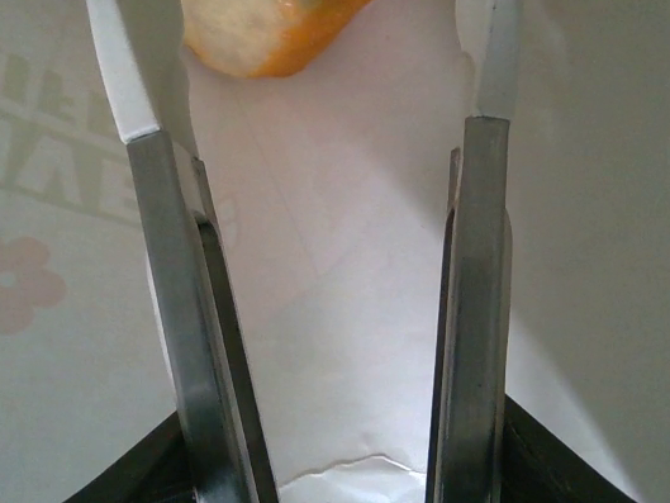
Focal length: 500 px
The spot at (104,257) has a depth from the camera of 29.8cm.
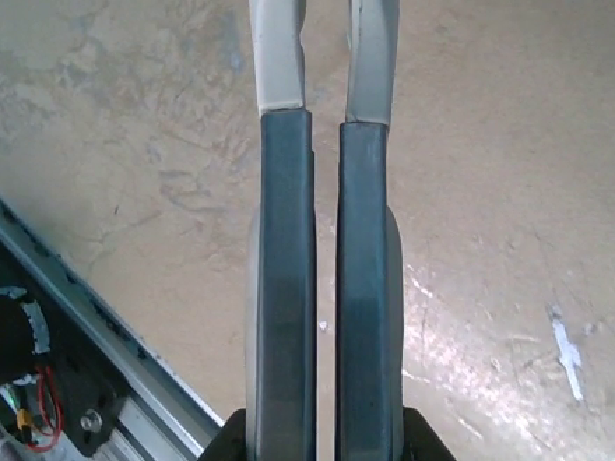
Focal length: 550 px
The spot at (454,341) has a depth from the camera of 23.2cm.
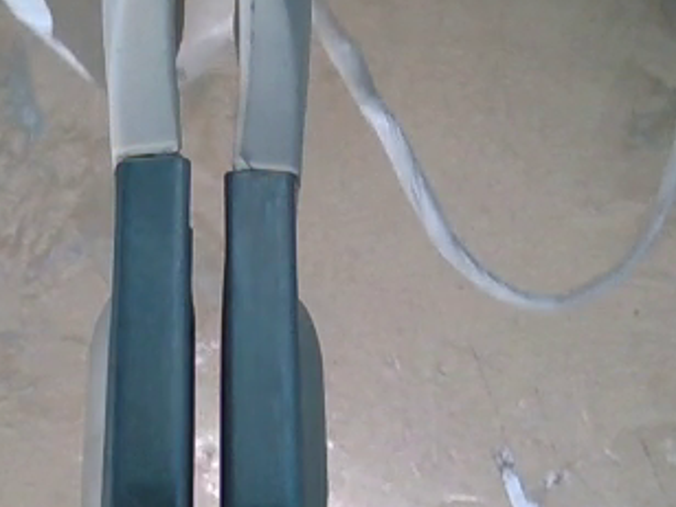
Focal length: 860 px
The spot at (545,440) has a depth from the camera of 24.6cm.
